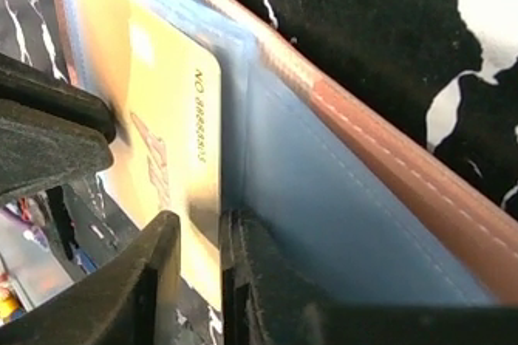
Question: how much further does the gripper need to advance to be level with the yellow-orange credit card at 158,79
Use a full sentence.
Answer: For the fingertips to be even with the yellow-orange credit card at 158,79, the arm must advance 2.3 centimetres.

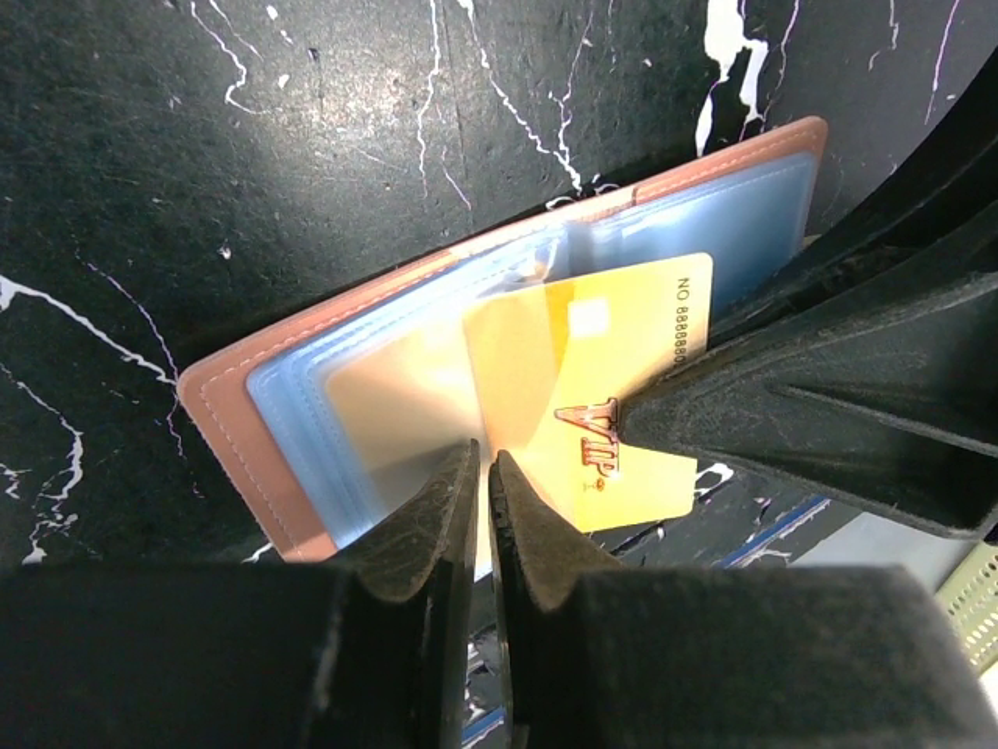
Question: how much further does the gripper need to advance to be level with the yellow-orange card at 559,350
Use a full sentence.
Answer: For the fingertips to be even with the yellow-orange card at 559,350, the arm must advance 1.2 centimetres.

